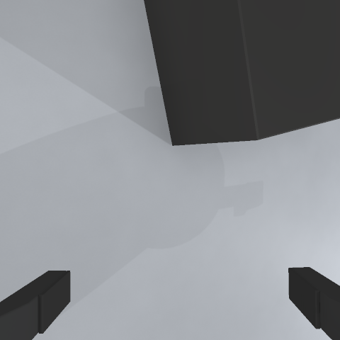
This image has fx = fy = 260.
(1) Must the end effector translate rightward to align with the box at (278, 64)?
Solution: Yes.
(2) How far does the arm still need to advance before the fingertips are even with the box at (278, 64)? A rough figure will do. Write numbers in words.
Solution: One centimetre.
